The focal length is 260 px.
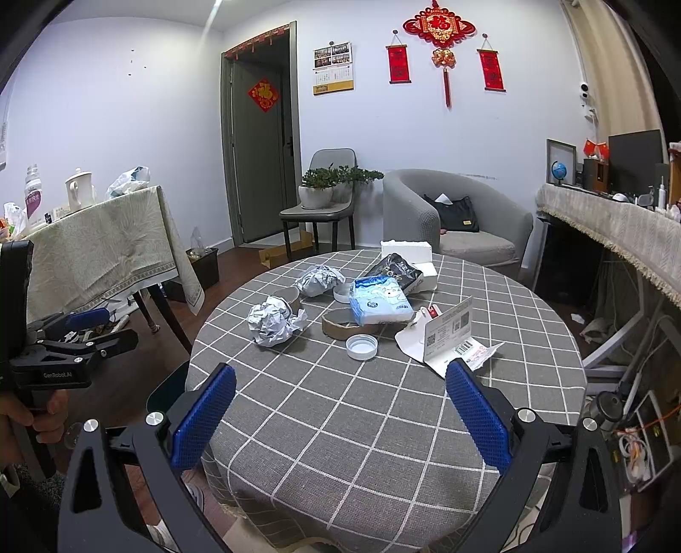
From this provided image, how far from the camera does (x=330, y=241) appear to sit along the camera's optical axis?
6.650 feet

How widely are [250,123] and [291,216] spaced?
1538mm

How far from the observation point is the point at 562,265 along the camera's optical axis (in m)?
1.14

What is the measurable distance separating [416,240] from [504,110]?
120.3cm

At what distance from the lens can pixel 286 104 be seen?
2391 millimetres

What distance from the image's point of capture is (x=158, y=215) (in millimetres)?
615

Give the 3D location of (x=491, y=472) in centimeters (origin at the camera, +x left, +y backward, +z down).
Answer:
(-10.3, -12.1, 12.6)

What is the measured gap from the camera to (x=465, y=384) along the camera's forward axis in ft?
0.29

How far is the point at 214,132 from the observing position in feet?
6.34

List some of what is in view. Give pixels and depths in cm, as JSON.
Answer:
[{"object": "black wrapper", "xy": [394, 268], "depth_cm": 33.8}, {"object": "white lid", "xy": [362, 347], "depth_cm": 25.7}, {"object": "blue tissue pack", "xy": [379, 300], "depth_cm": 27.0}, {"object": "grey checked cloth", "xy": [362, 426], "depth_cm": 17.8}]

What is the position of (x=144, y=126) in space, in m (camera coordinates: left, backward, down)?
(1.477, -1.270, -1.215)

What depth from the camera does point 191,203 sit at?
1935 millimetres

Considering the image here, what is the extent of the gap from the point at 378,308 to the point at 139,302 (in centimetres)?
137.4

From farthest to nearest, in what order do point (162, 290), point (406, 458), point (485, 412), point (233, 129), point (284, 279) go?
point (233, 129) → point (162, 290) → point (284, 279) → point (406, 458) → point (485, 412)

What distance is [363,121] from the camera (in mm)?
1547

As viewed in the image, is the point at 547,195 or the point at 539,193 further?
the point at 539,193

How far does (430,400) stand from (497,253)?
111.4 centimetres

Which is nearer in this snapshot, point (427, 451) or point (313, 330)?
point (427, 451)
